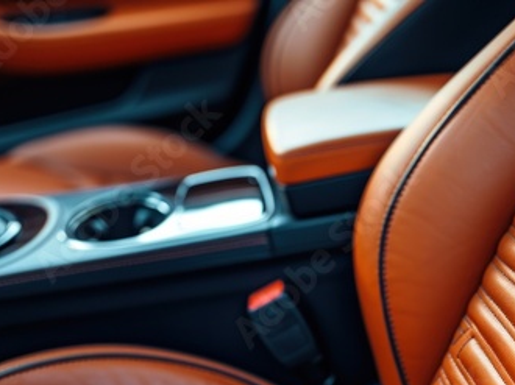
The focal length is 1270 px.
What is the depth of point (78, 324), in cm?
103.4
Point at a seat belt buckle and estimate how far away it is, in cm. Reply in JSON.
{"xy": [289, 335], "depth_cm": 104.1}
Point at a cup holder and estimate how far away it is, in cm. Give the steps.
Pixel: (120, 217)
Edge pixels: (67, 231), (170, 204)
Size in pixels = √((170 − 67)² + (231 − 204)²) = 106 px
Real size ≈ 9.2 cm
Distance = focal length × real size ÷ size in pixels = 1270 × 9.2 ÷ 106 = 110.2 cm
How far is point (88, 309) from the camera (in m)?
1.03
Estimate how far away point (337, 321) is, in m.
1.08
